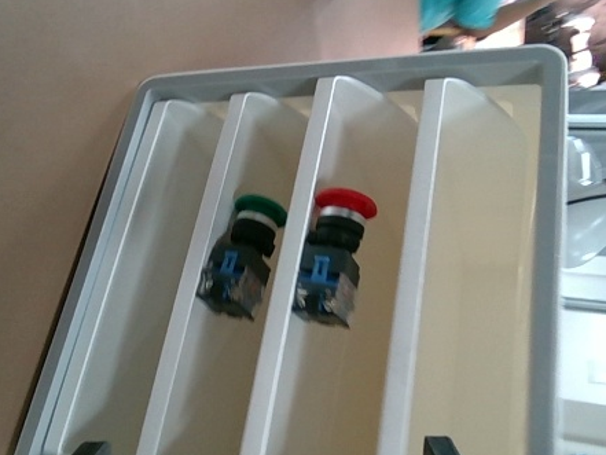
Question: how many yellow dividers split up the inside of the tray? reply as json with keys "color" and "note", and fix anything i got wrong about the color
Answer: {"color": "white or light grey", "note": "the dividers aren't yellow"}

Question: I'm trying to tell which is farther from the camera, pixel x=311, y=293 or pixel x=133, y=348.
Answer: pixel x=133, y=348

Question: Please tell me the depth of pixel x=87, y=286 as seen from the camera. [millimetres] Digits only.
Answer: 342

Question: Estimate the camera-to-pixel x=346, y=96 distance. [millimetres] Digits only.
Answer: 339

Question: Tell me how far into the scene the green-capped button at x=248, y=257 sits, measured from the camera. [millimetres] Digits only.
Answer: 333

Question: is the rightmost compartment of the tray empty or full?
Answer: it looks empty

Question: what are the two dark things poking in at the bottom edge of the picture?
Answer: probably the gripper's fingertips

